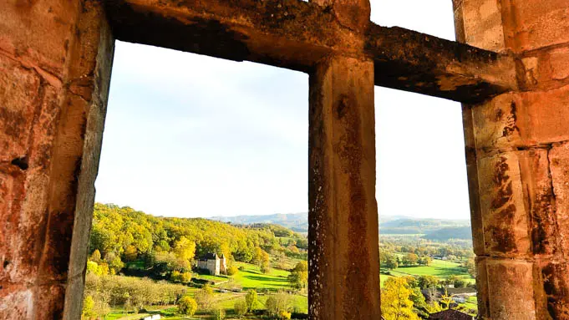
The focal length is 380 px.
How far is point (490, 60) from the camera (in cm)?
138.5
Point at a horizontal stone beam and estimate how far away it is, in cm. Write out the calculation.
Location: (437, 65)
Edges: (365, 50), (515, 83)
Apparent span = sqrt((515 - 365)^2 + (83 - 50)^2) = 154 px
Physical span: about 54.9 cm
Distance from the camera = focal length * physical span / apparent span = 380 * 54.9 / 154 = 135.5 cm
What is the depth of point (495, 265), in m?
1.380
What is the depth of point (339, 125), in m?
1.294
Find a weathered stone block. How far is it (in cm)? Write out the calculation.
Location: (539, 200)
Edges: (531, 149), (546, 254)
Apparent span = sqrt((546 - 531)^2 + (254 - 149)^2) = 106 px
Physical span: about 38.1 cm
Distance from the camera = focal length * physical span / apparent span = 380 * 38.1 / 106 = 136.6 cm
